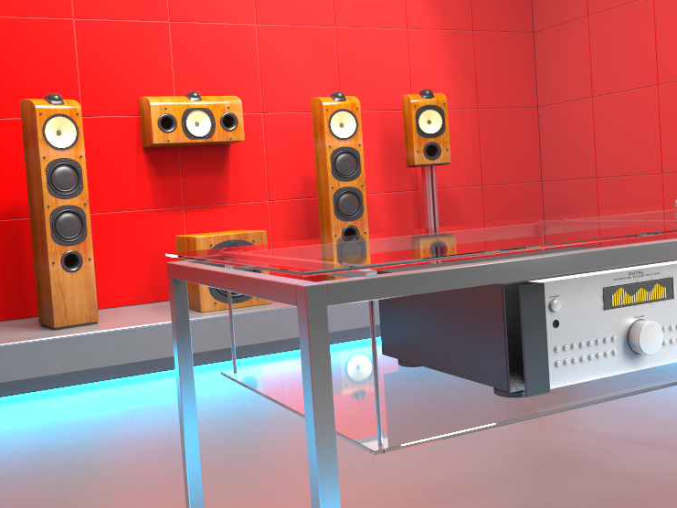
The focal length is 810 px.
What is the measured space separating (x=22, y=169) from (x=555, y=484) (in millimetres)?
3039

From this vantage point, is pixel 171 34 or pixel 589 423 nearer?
pixel 589 423

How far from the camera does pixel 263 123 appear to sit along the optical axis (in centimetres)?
458

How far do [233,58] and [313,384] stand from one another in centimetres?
386

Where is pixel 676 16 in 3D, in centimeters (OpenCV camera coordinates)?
(184, -129, 443)

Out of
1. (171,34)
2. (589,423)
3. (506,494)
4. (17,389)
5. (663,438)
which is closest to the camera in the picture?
(506,494)

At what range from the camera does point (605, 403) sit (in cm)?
277

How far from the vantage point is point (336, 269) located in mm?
872

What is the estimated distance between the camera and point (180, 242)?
402cm

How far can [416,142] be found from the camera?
4434 mm

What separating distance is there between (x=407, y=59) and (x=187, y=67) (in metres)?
1.41

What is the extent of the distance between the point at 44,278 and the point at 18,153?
2.51 feet

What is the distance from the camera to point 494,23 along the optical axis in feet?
17.3

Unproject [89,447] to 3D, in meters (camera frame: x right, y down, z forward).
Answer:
(-0.81, 0.63, 2.64)

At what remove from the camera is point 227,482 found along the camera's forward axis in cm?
223

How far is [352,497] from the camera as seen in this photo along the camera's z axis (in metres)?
2.07

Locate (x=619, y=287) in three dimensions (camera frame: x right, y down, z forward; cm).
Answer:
(38, 5, 112)

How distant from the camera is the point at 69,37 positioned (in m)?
4.08

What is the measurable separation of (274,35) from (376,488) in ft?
10.2

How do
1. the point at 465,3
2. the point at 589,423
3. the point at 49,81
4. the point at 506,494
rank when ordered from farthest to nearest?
the point at 465,3 → the point at 49,81 → the point at 589,423 → the point at 506,494

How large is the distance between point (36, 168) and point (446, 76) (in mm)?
2672

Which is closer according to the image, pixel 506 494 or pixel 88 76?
pixel 506 494

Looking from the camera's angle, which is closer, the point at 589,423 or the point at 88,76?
the point at 589,423
